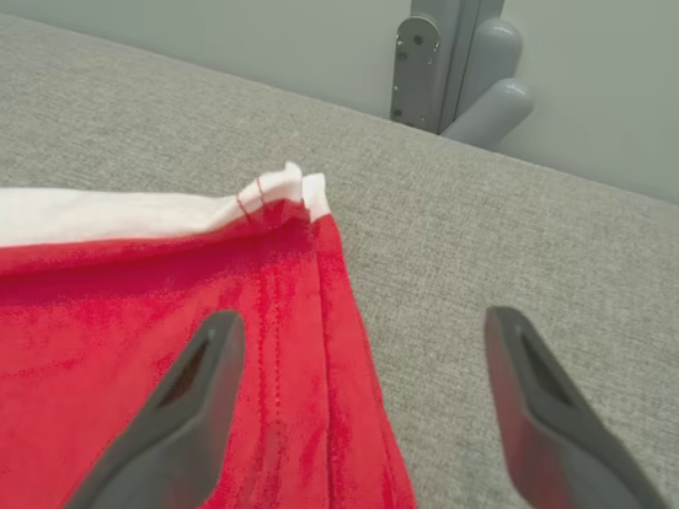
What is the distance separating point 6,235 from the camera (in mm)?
175

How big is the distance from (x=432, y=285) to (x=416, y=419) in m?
0.04

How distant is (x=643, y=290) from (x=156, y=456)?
0.16 m

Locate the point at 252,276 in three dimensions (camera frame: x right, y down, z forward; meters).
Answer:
(-0.025, 0.006, 0.171)

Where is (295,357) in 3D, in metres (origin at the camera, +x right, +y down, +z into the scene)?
(-0.011, 0.026, 0.153)

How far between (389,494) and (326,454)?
0.02 meters

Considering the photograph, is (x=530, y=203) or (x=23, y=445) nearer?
(x=23, y=445)

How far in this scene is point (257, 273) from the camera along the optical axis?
0.17 m

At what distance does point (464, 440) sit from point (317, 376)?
0.129 feet

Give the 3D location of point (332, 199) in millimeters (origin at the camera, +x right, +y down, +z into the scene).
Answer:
(-2, -18, 199)

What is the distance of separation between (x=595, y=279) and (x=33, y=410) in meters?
0.16

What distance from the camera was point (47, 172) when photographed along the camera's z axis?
194mm

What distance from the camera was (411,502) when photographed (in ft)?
0.45

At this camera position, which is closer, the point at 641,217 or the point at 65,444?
the point at 65,444

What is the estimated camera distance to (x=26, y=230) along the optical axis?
177mm

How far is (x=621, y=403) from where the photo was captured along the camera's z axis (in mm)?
155

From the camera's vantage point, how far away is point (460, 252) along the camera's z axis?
0.19 m

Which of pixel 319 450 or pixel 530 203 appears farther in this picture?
pixel 530 203

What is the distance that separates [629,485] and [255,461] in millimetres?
81

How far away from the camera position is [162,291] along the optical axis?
0.17 meters

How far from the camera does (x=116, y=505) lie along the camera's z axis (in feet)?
0.23
